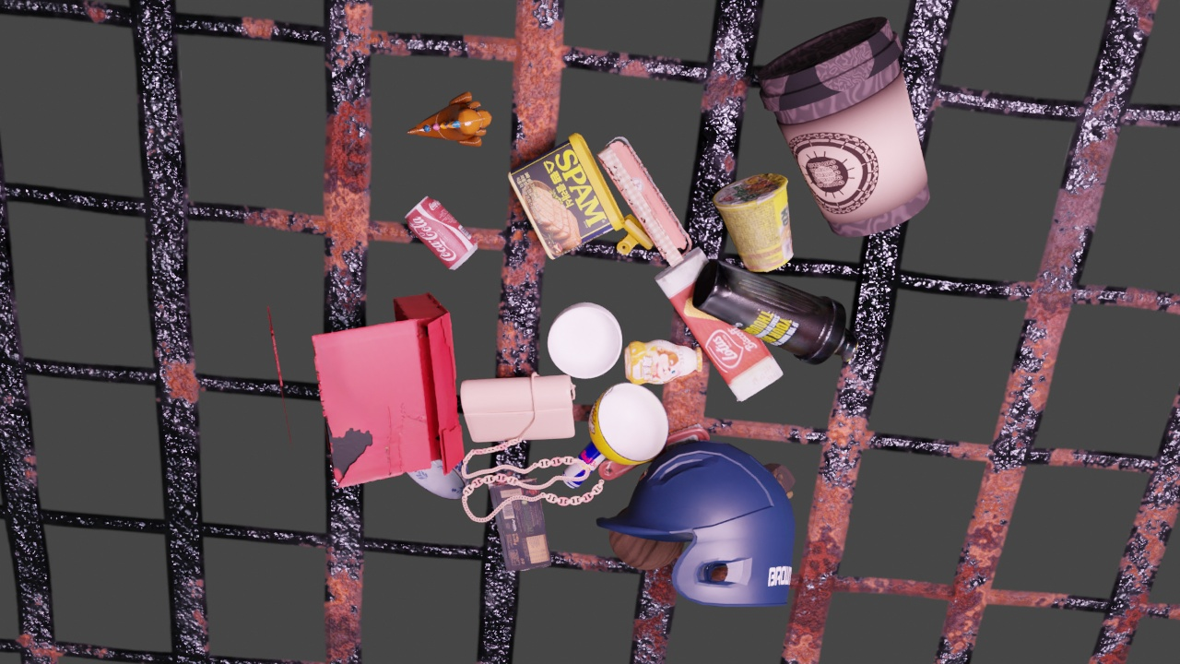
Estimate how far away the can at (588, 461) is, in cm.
126.4
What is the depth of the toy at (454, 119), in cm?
108.5
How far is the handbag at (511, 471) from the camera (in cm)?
116.9
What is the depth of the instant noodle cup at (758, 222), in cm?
112.8
